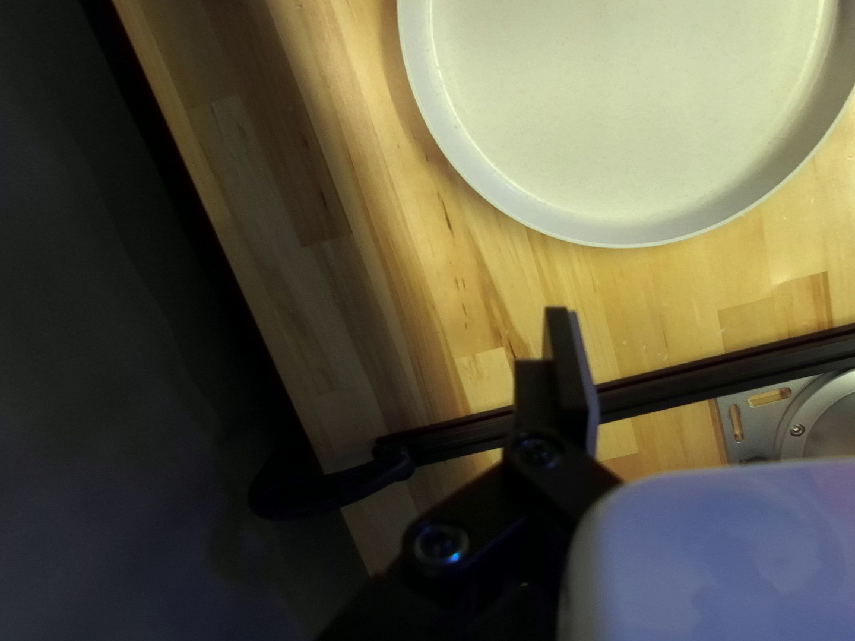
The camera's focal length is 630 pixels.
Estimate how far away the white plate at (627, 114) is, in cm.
34.9
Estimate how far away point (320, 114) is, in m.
0.37
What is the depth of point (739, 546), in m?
0.07
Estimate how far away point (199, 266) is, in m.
0.48
